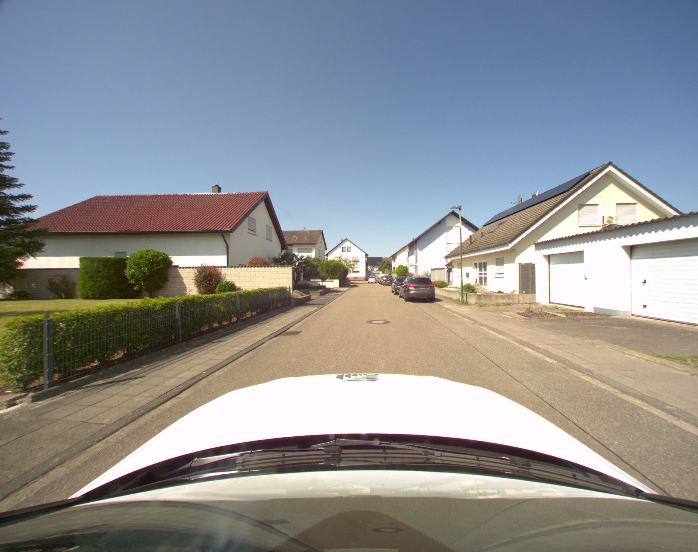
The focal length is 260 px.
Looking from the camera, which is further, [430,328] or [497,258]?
[497,258]

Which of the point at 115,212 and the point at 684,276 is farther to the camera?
the point at 115,212

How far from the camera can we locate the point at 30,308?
9182 mm

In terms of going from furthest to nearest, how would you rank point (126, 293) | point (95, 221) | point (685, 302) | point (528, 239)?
point (95, 221) > point (528, 239) > point (126, 293) > point (685, 302)

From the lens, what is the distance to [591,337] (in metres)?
6.13

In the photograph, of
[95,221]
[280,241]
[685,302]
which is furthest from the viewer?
[280,241]

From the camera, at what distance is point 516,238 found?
48.7 ft

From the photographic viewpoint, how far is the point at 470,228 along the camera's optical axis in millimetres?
41751

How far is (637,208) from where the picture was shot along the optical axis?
14.9m

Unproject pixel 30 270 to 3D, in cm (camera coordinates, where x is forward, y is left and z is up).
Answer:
(1413, 1751, 21)

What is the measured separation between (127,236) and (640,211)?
3121 cm

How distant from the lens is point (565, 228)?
1513 cm

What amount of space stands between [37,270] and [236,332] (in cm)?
1557

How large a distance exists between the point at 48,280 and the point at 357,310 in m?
16.8

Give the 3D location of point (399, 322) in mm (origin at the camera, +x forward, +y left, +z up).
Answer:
(8435, -1474, -1532)

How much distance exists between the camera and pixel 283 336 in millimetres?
6912

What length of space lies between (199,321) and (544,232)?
17663mm

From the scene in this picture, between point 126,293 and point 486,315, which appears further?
point 126,293

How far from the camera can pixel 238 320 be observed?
9005mm

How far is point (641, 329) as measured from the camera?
22.0ft

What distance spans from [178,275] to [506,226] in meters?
21.3

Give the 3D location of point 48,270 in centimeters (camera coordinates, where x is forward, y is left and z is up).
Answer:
(1406, 1641, 20)

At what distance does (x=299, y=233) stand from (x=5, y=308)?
140 feet
